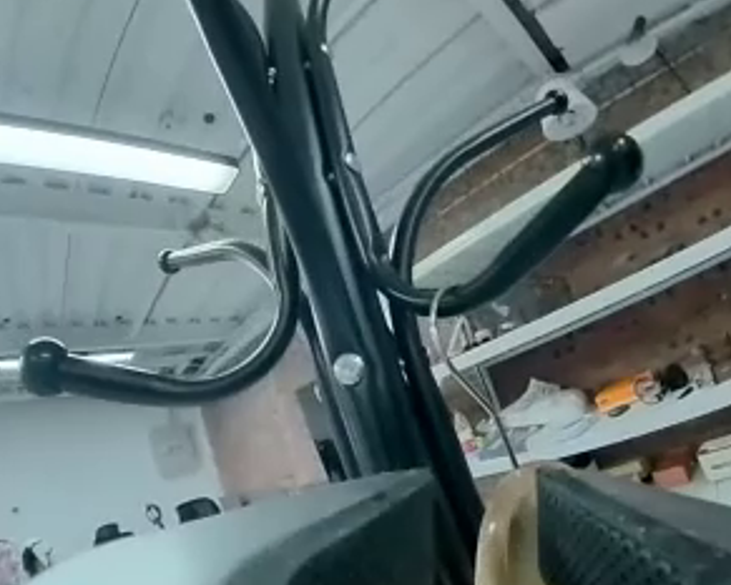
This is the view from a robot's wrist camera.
Estimate the real-world distance between the spot at pixel x=207, y=510 and the spot at pixel x=606, y=377. I need it in m. Tell me briefly.
About 2.67 metres.
what is distance of the spot at pixel x=699, y=420 to the camera
I need it in m. Tell me briefly.
I'd estimate 1.22 metres.
Please compute the straight-line distance between the spot at pixel x=219, y=360 and the spot at pixel x=383, y=199. I need it in m. Tell me briefly.
Best guess: 3.01 metres.
how much further is the spot at pixel x=257, y=405 than the spot at pixel x=244, y=1 from the cam
I need it in m. Tell me briefly.
Just about 2.71 metres.
does the spot at pixel x=219, y=360 sit closer to the lens than the spot at pixel x=383, y=199 does
Write 1 for yes and 0 for no.
0
How far off is the spot at pixel x=606, y=377 from whoever took this picture? I need it in m. Tell me briefly.
The spot at pixel x=606, y=377 sits about 1.56 metres away.
Quick one: depth of the spot at pixel x=207, y=510? I need it in m. Tell me briefly.
Approximately 2.45 metres.
Taking depth into account, what's the distance between the spot at pixel x=699, y=420 and the spot at pixel x=244, y=1? I need it in m. Tell me briefly.
I'd say 2.63 metres.
